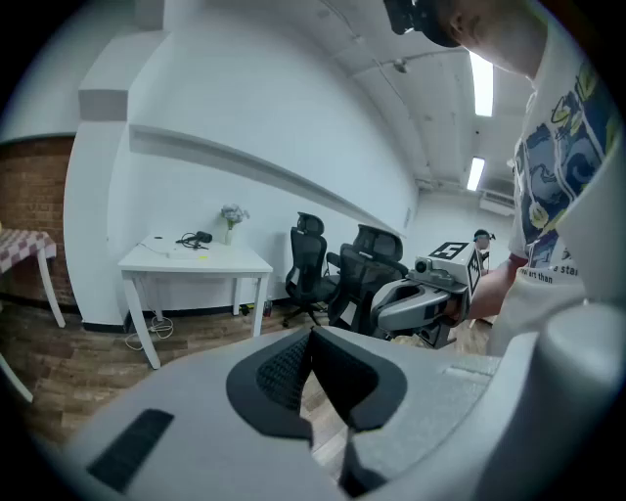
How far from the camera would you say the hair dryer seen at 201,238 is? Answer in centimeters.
It's about 99.4 cm away.

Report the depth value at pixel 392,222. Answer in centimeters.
Around 313.0 cm.

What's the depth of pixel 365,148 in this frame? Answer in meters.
Around 1.887 m.

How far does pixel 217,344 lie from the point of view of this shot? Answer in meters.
That's 1.022 m.

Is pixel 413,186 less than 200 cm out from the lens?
no

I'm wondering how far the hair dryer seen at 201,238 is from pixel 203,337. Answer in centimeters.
Looks like 87.3 cm.

